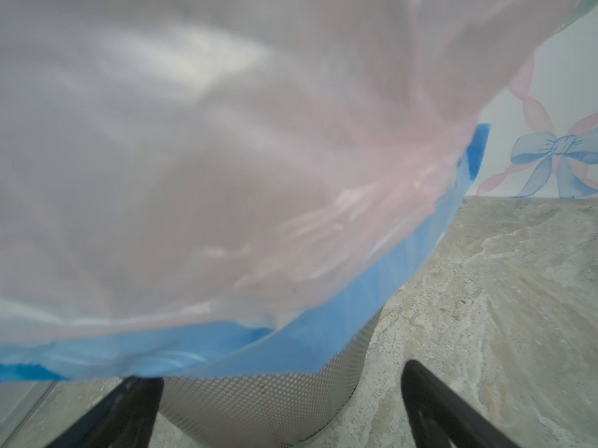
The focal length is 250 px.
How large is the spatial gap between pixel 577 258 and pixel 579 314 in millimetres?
99

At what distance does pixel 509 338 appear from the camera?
26.4 centimetres

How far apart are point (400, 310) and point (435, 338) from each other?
40mm

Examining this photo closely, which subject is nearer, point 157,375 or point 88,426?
point 88,426

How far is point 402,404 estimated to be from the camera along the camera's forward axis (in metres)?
0.218

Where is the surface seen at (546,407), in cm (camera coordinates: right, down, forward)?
(20.2, 14.2, 21.8)

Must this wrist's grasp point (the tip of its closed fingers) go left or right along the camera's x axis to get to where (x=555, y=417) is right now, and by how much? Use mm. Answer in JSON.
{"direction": "right", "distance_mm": 210}

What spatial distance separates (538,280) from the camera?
0.321m

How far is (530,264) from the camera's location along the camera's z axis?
1.120 ft

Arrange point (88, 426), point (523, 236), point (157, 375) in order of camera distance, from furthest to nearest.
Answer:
point (523, 236) → point (157, 375) → point (88, 426)

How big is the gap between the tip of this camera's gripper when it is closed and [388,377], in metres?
0.185

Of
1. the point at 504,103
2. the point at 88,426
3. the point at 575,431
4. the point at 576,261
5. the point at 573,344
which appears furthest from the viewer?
the point at 504,103

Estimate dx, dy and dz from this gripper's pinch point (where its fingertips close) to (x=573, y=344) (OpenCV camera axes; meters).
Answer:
(0.270, 0.057, 0.165)

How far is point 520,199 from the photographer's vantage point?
46.1cm

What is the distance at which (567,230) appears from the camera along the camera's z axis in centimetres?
39.0

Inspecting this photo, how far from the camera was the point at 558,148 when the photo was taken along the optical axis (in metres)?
0.451

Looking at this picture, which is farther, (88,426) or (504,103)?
(504,103)

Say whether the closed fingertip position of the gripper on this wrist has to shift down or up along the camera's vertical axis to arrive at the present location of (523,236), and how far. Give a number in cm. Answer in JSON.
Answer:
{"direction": "up", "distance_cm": 3.5}

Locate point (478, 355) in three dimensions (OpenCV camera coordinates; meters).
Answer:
(0.172, 0.119, 0.252)

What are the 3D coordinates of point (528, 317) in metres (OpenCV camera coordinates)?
(0.243, 0.093, 0.282)

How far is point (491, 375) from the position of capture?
0.778 ft

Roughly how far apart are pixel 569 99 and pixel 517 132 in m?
0.067

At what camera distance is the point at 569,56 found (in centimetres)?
38.8

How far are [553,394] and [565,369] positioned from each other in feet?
0.103

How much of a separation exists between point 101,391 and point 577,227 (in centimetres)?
63.5

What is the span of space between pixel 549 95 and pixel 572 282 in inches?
10.78

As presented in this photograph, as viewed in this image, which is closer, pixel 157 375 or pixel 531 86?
pixel 157 375
